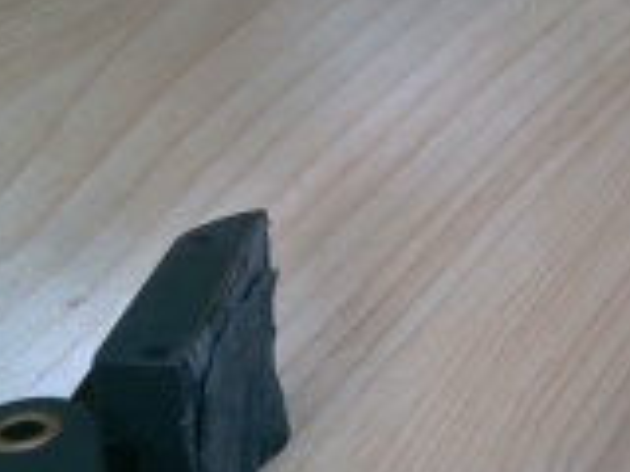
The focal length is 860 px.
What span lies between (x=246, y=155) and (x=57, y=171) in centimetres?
3.3

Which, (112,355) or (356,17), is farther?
(356,17)

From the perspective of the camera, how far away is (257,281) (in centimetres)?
10.0

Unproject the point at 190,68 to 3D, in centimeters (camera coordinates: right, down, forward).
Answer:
(-2.3, -3.2, 16.8)

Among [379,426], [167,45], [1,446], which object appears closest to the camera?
[1,446]

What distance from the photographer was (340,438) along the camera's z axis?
0.143m

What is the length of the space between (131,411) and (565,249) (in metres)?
0.119

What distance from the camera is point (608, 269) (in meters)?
0.172

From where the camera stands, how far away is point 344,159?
16.8 cm

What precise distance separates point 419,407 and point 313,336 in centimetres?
2.2

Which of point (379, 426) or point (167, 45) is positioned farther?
point (167, 45)

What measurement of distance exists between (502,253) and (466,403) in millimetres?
32

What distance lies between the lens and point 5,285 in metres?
0.141

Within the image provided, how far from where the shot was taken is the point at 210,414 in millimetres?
79

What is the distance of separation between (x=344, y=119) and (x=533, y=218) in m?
0.043

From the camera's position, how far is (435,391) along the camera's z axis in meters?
0.150

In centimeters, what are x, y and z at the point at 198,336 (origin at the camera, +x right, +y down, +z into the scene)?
(-1.0, 0.9, 7.7)

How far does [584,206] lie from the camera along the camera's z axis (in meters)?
0.177

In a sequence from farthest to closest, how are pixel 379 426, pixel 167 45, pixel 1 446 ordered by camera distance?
pixel 167 45 > pixel 379 426 > pixel 1 446

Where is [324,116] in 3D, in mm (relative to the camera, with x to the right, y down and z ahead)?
(2, -24, 171)

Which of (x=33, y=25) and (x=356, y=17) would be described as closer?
(x=33, y=25)

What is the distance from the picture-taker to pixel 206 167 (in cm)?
15.9

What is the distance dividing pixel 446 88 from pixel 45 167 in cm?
8.2
